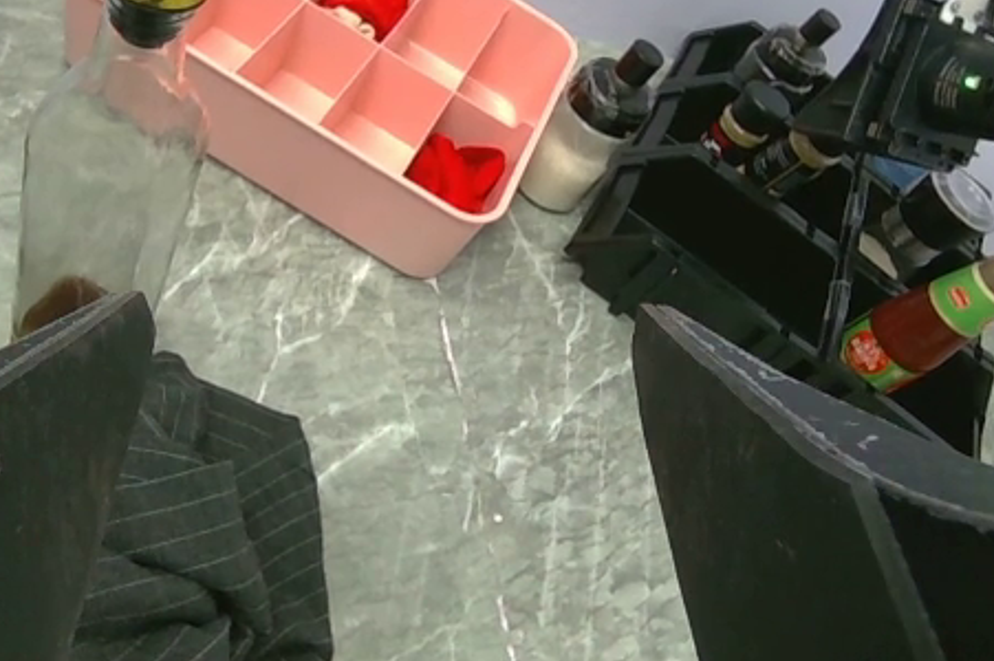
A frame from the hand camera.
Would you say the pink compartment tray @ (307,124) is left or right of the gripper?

Left, no doubt.

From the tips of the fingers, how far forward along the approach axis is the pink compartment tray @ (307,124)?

10.9 inches more.

